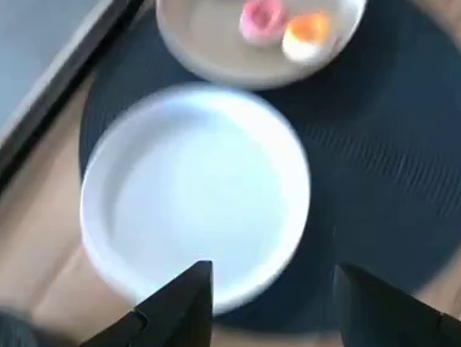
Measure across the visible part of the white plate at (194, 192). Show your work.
Physical span: about 19.5 cm
Edges: (85, 179), (307, 214)
Span in the image = sqrt((307 - 85)^2 + (214 - 179)^2) = 225 px
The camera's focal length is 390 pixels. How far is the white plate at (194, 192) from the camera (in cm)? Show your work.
Distance from the camera = focal length * physical span / span in the image = 390 * 19.5 / 225 = 33.8 cm
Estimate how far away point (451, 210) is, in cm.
32.7
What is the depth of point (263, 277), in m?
0.312
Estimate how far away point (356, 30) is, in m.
0.378
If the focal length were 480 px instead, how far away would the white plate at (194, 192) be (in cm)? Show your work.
Distance from the camera = focal length * physical span / span in the image = 480 * 19.5 / 225 = 41.6 cm
